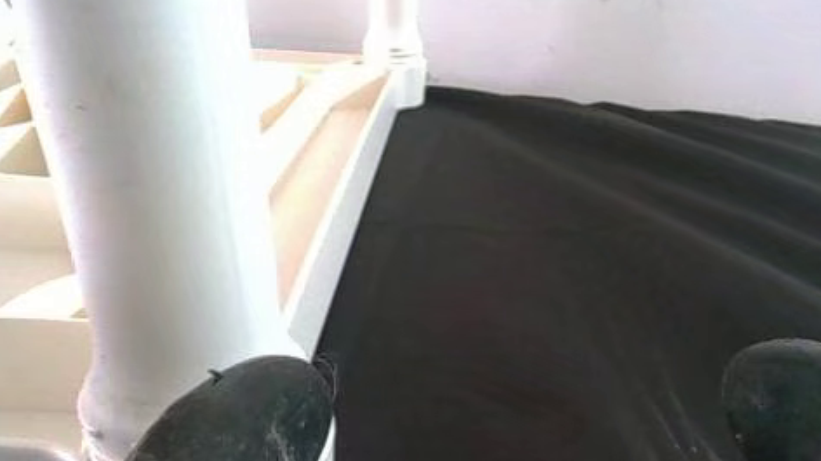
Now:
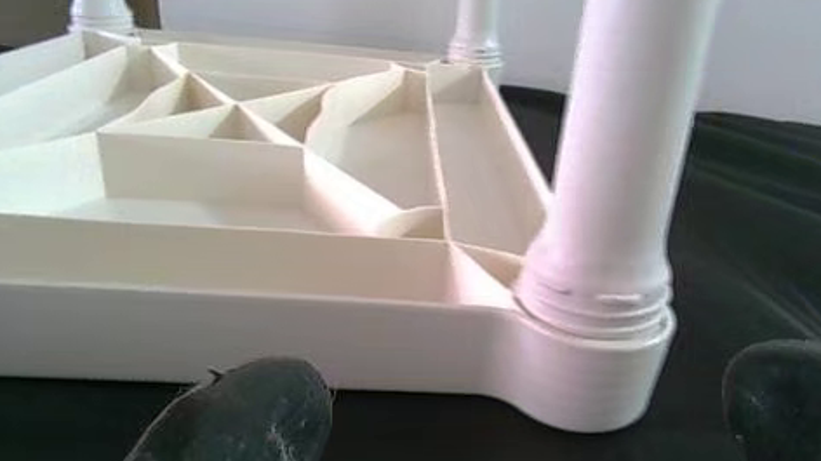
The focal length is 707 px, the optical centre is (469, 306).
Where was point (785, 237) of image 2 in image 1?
[684, 279]
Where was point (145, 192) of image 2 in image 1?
out of view
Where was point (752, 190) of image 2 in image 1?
[676, 212]
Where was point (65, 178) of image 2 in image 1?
out of view
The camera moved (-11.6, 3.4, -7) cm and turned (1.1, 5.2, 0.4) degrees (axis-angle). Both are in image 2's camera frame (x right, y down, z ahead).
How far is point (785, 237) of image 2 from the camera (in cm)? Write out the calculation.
In image 1: (684, 279)
Lens distortion: small
With the camera's turn undone = (684, 279) rotated by (-1.1, -5.2, -0.4) degrees = (615, 292)
Parallax in x = 615 - 785 = -170 px
Pixels from centre = 615 - 469 = 146 px
Depth = (focal length × move right - pixels from centre × move ahead) / parallax = (707 × (-11.6) - 146 × (-7)) / (-170) = (-8201.2 - (-1022)) / (-170) = -7179.2 / (-170) = 42.2 cm
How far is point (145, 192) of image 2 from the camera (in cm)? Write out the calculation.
In image 1: out of view, so can't triangulate
Depth ≈ 33.3 cm
